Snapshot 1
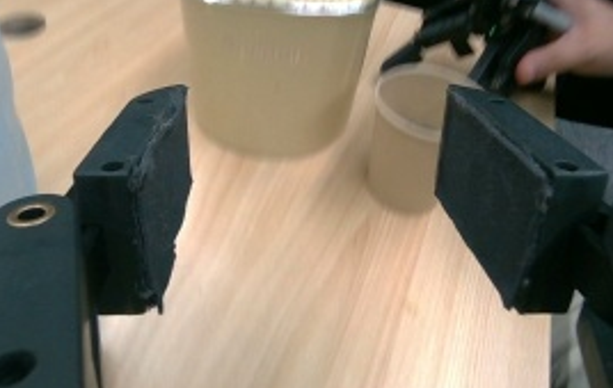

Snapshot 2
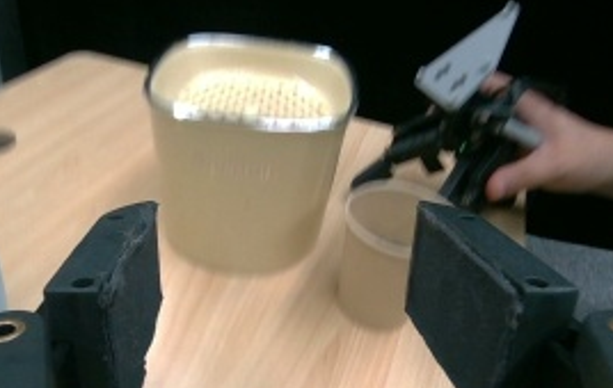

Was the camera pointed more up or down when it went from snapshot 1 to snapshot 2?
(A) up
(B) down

A

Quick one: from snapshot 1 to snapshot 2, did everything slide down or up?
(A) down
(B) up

A

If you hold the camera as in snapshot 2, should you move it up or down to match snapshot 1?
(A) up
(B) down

B

